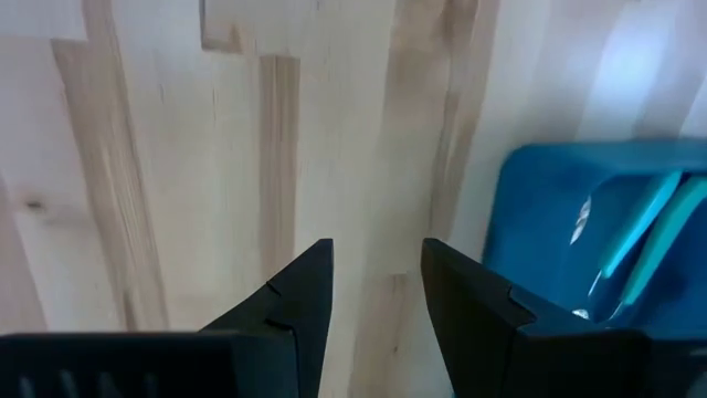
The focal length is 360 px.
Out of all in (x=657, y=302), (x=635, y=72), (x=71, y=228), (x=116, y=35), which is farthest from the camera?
(x=657, y=302)

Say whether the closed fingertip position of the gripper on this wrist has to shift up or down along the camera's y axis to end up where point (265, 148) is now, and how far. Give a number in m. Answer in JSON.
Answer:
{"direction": "up", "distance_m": 0.043}

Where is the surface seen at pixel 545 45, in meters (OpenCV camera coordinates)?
(0.107, -0.084, 0.198)

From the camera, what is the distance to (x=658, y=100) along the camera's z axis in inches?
9.17

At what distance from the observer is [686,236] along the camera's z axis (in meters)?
0.277

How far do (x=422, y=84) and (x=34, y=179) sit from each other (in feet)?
0.626

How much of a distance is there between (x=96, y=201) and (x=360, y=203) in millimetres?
134

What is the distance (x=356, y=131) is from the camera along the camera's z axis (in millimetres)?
191

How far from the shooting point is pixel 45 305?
7.40 inches

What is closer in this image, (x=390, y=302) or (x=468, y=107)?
(x=468, y=107)

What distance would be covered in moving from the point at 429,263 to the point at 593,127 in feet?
0.644

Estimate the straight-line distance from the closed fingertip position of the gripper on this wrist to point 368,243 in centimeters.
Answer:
11.3

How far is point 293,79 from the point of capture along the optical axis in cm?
17.3

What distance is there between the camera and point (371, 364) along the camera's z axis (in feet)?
0.874

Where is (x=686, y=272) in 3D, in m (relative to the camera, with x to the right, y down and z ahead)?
(0.263, 0.059, 0.281)

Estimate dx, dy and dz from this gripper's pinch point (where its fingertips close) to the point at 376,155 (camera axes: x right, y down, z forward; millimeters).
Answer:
(3, -42, 91)

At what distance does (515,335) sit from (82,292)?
0.708 ft

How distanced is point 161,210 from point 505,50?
199mm

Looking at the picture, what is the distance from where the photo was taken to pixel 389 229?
0.221 metres

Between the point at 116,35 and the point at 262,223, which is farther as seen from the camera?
the point at 262,223

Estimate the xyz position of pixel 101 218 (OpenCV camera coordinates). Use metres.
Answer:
(-0.124, 0.010, 0.177)

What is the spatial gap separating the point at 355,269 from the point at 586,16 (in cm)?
19.5

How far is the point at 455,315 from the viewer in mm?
83

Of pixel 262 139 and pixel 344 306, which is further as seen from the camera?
pixel 344 306

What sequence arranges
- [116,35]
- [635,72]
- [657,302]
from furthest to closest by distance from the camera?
[657,302]
[635,72]
[116,35]

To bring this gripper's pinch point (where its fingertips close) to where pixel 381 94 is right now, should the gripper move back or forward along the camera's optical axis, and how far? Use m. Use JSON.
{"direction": "forward", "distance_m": 0.077}

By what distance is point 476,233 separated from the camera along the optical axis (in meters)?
0.240
